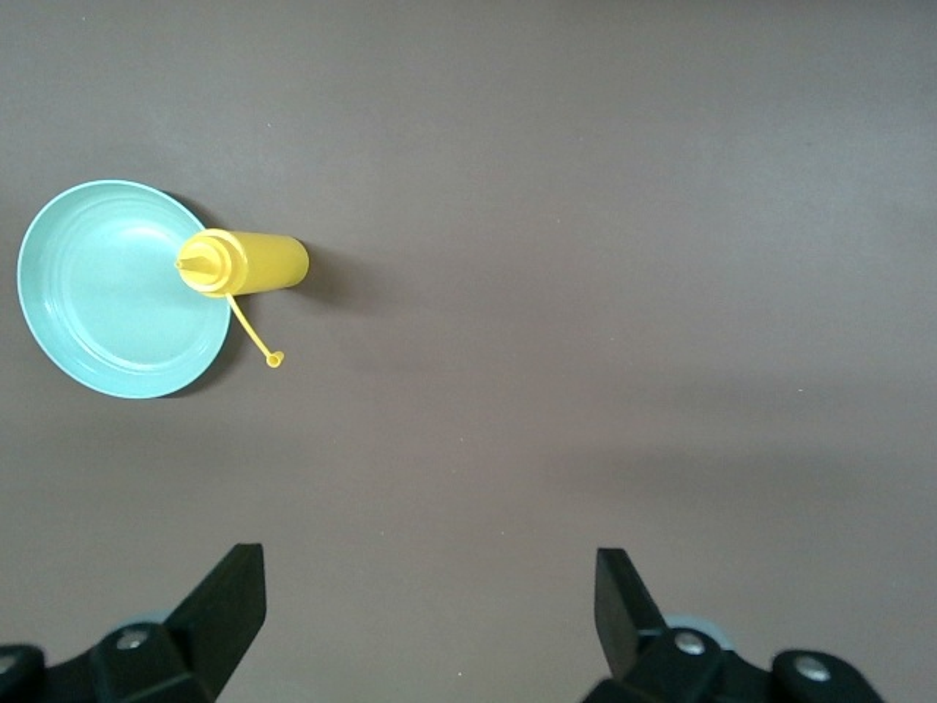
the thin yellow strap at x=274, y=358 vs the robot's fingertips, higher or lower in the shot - Higher
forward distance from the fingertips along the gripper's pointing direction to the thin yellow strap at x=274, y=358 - 25 centimetres
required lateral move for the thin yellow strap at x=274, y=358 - Left
